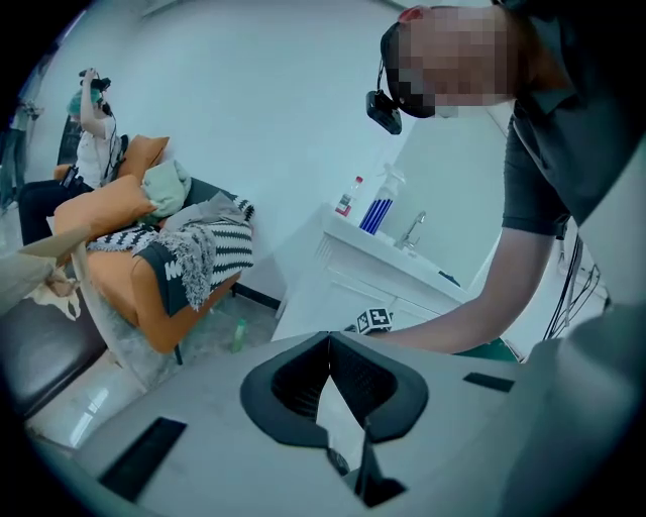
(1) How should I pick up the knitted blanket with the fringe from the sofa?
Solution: Gently, without snagging the fringe
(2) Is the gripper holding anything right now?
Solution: No, nothing
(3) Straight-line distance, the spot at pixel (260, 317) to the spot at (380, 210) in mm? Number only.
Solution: 958
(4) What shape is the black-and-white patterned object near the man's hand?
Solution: It is shaped like a cube.
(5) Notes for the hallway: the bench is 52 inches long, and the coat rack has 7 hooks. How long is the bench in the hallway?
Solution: 52 inches
